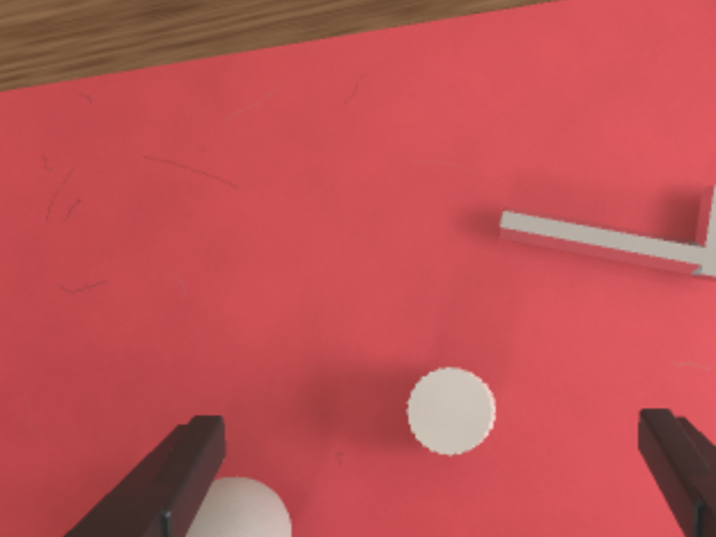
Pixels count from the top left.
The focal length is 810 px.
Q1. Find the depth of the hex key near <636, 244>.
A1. 20.5 cm.

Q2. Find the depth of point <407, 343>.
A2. 22.2 cm.

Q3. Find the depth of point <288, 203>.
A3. 23.7 cm.

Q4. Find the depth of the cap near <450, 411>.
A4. 19.9 cm.

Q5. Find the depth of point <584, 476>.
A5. 20.6 cm.

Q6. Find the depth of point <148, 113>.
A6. 25.2 cm.

